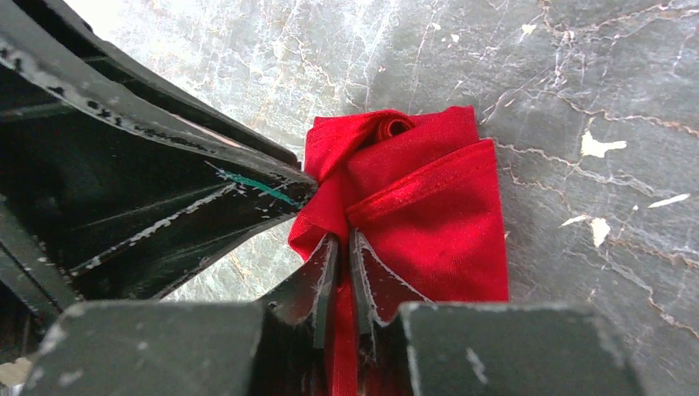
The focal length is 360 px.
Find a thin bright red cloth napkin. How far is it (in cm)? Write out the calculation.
Pixel: (401, 168)
Opposite edges: (300, 211), (500, 203)
Size in pixels = sqrt((500 - 300)^2 + (211 - 203)^2) = 200 px
True size: about 7.0 cm
Distance from the camera = focal length * true size / size in pixels = 360 * 7.0 / 200 = 12.6 cm
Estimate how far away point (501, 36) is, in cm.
12.5
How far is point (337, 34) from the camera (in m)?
0.178
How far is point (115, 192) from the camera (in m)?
0.094
